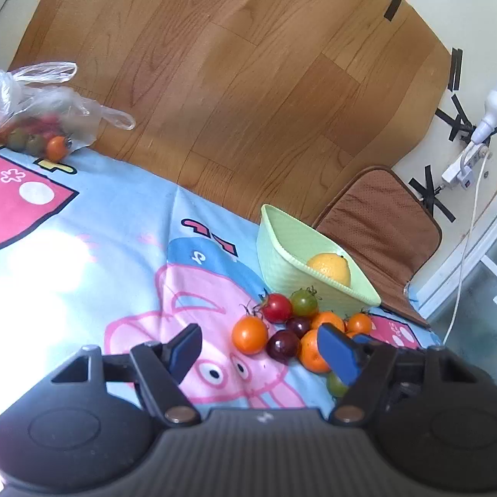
<question>If every pixel's x were replaced by width minus x, which side would the lemon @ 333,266 land on, left or right?</question>
<answer>left</answer>
<question>If the right half of the photo were blacked out, could you still see the part of the brown cushion @ 375,218?</question>
<answer>no</answer>
